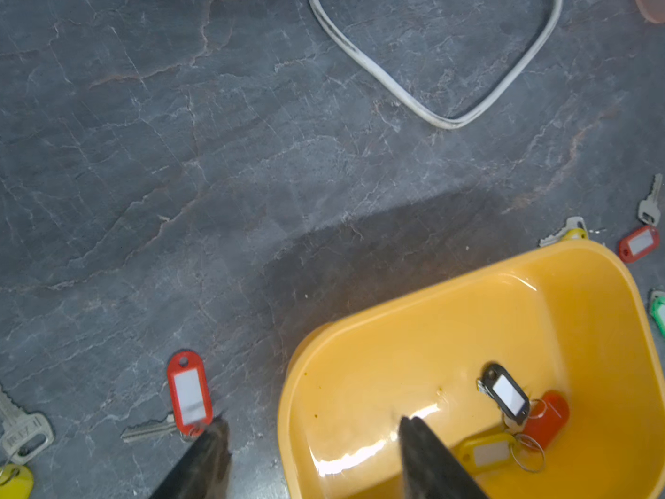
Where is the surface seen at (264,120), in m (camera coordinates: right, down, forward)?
(-0.050, -0.086, 0.225)

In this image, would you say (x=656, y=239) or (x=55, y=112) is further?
(x=656, y=239)

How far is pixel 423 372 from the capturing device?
239 millimetres

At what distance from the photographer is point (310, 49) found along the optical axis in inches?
9.43

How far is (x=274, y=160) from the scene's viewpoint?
0.737 ft

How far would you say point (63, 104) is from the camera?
0.624ft

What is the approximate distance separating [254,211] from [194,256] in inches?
1.94

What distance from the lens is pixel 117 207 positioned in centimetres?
19.4

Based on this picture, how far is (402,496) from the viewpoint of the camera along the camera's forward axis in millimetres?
225

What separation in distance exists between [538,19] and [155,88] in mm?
337

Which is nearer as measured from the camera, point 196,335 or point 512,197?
point 196,335

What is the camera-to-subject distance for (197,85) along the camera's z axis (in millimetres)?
214

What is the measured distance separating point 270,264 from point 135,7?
0.615 ft

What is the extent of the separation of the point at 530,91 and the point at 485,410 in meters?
0.259

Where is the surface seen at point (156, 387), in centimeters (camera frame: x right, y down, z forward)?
(-11.2, 8.2, 19.2)

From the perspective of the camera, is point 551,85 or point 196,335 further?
point 551,85

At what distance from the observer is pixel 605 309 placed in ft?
0.771
